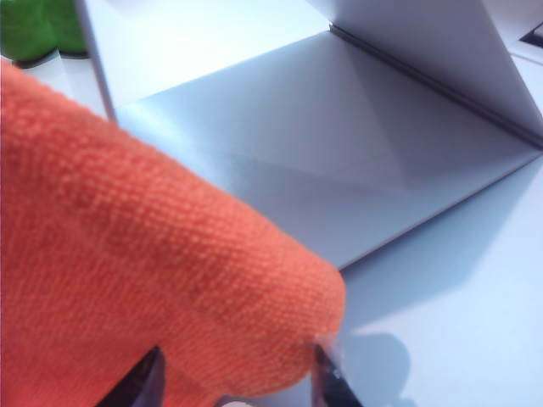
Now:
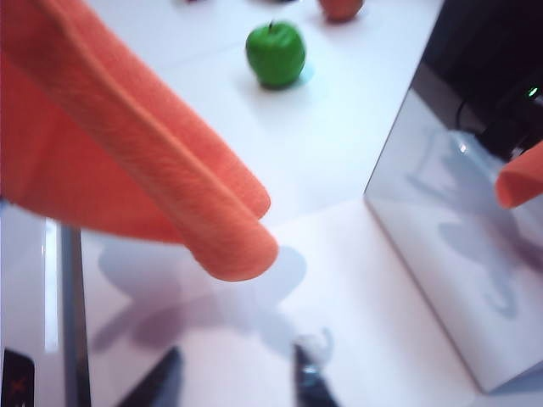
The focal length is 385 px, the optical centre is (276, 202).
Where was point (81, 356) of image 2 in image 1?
out of view
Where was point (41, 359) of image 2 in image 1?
out of view
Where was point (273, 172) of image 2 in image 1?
out of view
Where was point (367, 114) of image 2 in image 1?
[128, 69]
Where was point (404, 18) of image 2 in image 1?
out of view
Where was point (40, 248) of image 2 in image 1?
out of view
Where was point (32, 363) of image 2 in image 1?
out of view
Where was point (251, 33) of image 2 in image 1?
out of view
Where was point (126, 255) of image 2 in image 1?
out of view
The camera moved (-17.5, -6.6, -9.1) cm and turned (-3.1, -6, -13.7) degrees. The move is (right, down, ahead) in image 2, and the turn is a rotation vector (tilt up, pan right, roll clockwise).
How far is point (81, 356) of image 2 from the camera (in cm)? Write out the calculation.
Same point in image 1: out of view, so can't triangulate
Depth by eye: about 32.8 cm
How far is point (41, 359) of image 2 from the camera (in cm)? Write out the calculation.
Same point in image 1: out of view, so can't triangulate
Depth by eye: about 33.1 cm
